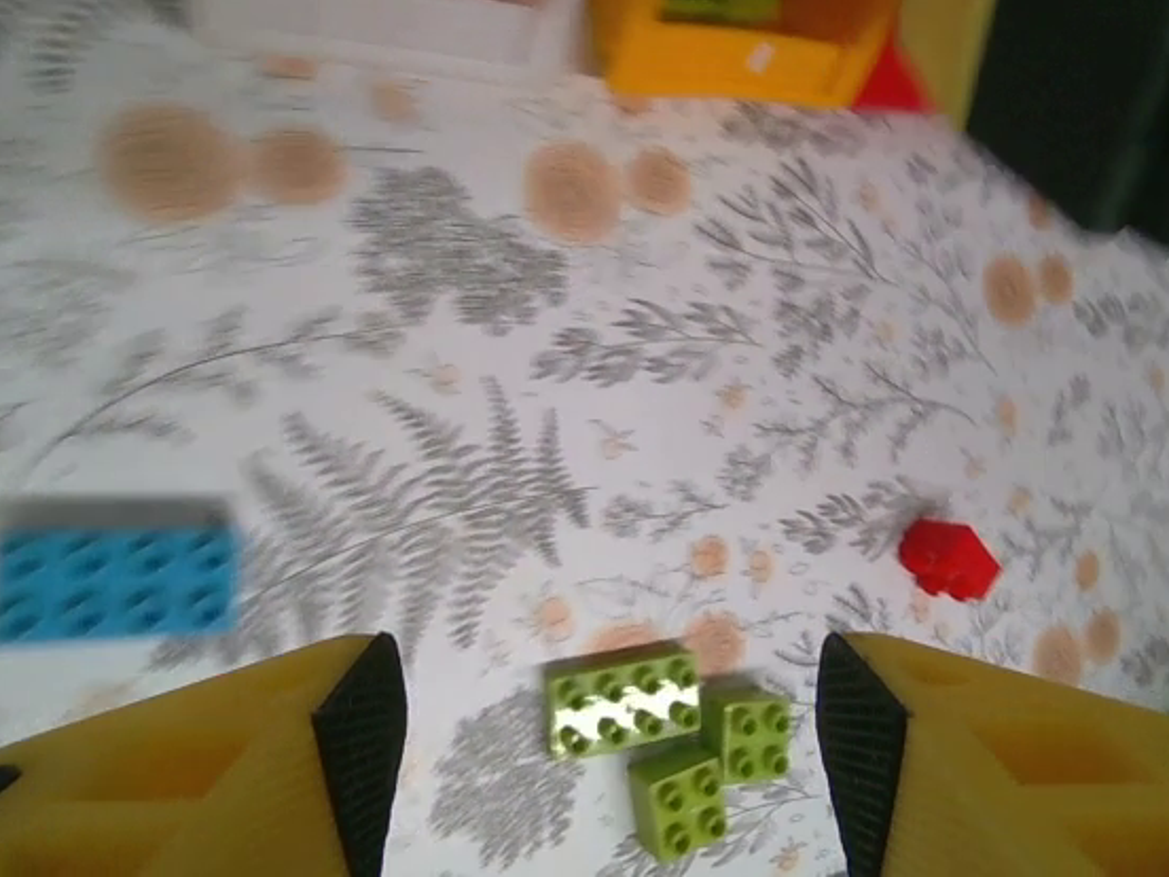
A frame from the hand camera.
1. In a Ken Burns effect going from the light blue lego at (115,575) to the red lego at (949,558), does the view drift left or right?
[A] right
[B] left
A
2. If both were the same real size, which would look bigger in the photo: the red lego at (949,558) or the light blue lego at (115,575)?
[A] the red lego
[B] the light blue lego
B
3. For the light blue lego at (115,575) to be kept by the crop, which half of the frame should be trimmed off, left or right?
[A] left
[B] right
B
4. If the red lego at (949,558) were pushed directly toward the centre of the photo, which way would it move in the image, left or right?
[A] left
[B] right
A
